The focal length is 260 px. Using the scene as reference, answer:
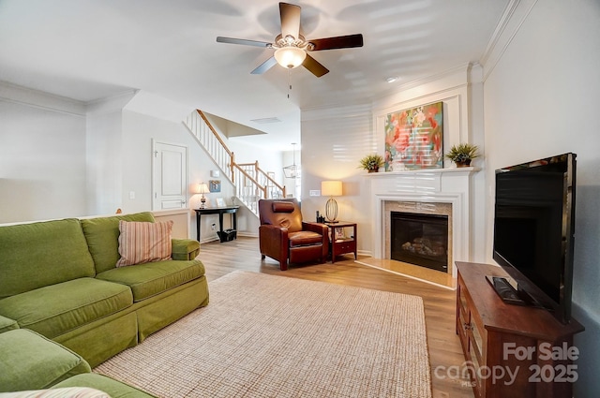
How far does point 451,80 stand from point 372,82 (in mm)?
1043

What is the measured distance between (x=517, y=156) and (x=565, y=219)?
1.44 m

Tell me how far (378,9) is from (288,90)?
6.96ft

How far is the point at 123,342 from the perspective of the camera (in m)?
1.91

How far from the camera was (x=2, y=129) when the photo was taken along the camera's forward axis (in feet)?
12.5

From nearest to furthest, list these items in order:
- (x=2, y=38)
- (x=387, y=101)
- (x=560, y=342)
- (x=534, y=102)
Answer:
1. (x=560, y=342)
2. (x=534, y=102)
3. (x=2, y=38)
4. (x=387, y=101)

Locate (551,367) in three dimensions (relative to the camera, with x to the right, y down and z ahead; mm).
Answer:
(1082, 726, 1113)

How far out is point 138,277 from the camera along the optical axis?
83.5 inches

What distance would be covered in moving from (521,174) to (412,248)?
2799 mm

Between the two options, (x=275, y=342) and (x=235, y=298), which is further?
(x=235, y=298)

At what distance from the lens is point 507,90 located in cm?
247

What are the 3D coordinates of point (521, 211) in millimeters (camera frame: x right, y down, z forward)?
(1362, 75, 1591)

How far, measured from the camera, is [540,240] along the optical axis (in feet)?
4.46

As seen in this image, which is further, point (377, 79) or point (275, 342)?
point (377, 79)

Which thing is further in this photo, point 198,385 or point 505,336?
point 198,385

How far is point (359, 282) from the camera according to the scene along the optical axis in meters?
3.44

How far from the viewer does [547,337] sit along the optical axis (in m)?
1.10

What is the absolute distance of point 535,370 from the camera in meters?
1.15

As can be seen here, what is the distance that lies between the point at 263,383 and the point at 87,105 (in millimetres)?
5660

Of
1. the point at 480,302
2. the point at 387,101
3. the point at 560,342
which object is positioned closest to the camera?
the point at 560,342

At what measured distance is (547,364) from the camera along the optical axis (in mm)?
1115

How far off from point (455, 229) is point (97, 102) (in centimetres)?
629

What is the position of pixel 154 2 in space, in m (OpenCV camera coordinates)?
(-1.25, -1.69, 2.22)
